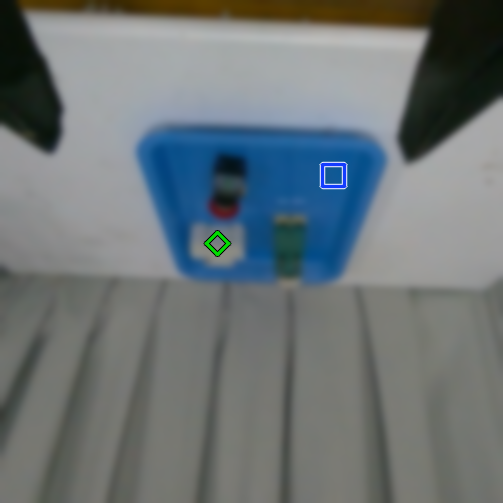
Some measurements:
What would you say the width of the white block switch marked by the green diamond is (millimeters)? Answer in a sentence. The white block switch marked by the green diamond measures 75 millimeters across.
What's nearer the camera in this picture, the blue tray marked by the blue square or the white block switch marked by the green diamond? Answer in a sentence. Checking the blue tray marked by the blue square against the white block switch marked by the green diamond, the one with less depth is the blue tray.
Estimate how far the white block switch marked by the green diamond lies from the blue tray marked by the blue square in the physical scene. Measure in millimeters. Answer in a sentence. The distance from the blue tray marked by the blue square to the white block switch marked by the green diamond is 187 millimeters.
